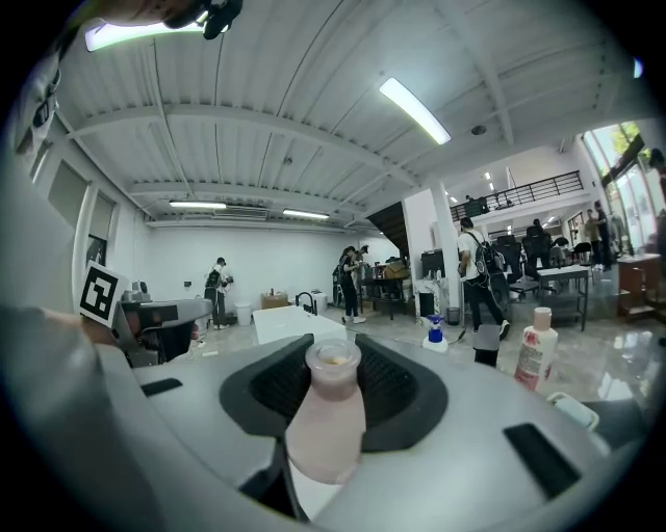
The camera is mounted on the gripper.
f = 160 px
Q: Which one is farther, camera-wise: point (318, 137) or point (253, 179)?
A: I'd go with point (253, 179).
Q: Point (390, 176) and point (348, 218): how much farther off is the second one?
A: Around 2.81 m, I think.
Q: Estimate the real-world distance between point (253, 179) and point (348, 218).
A: Somewhere around 4.16 m.
Q: Give me the difference in range between point (348, 180) and point (393, 158), the first being farther.
A: Close to 0.94 m.
